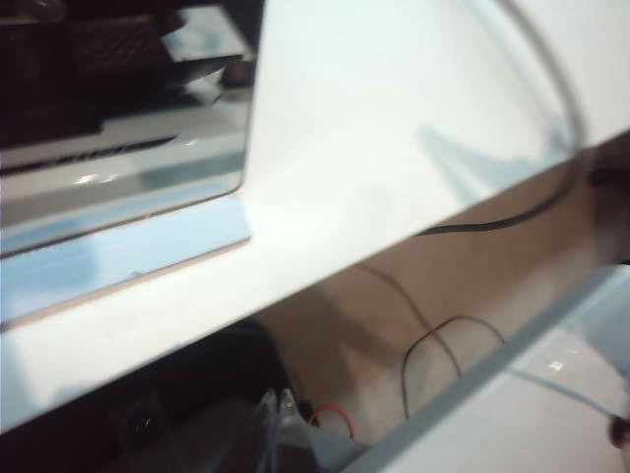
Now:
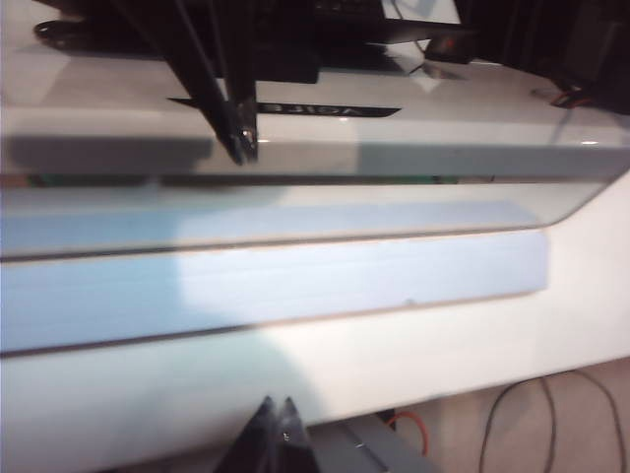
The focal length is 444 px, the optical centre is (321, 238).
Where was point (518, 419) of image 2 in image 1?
[426, 374]
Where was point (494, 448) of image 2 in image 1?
[415, 408]
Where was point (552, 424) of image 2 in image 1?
[455, 368]
